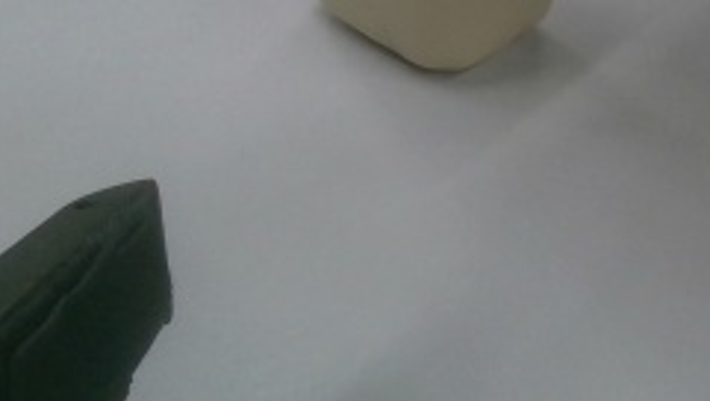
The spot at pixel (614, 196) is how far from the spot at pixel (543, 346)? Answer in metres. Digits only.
0.066
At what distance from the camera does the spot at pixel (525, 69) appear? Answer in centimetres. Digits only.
25.1
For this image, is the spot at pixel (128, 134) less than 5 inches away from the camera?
no
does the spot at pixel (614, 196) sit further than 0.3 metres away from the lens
no
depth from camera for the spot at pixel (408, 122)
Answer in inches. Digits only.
8.8
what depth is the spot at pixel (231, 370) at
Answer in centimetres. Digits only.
15.8
